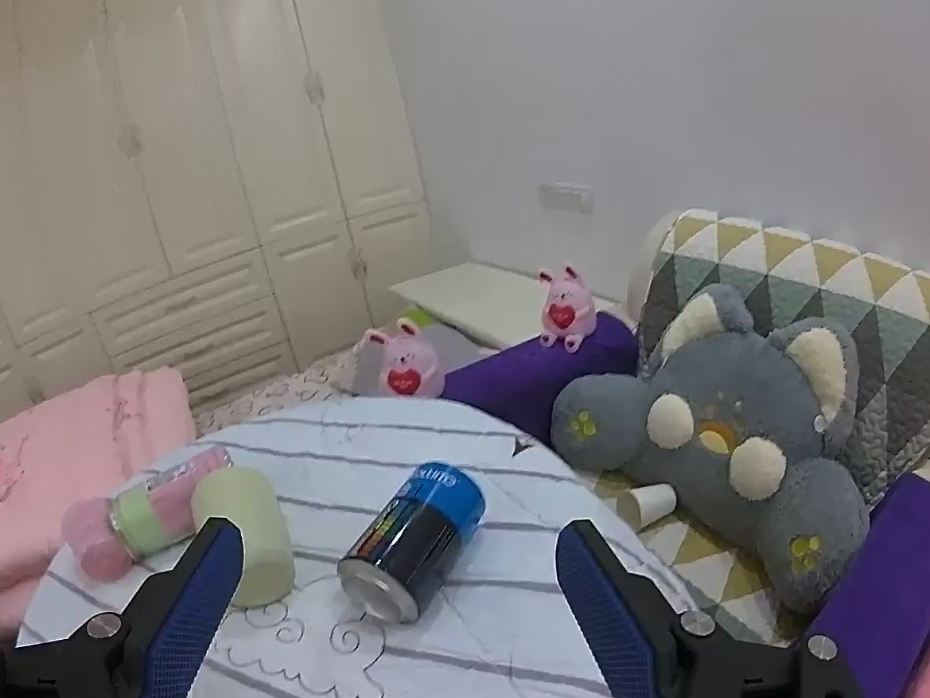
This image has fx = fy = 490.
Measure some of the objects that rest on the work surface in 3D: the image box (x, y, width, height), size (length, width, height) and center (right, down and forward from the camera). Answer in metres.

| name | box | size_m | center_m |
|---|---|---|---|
| blue and black can | [337, 462, 148, 161] | [0.112, 0.053, 0.059] | [-0.027, 0.139, 0.318] |

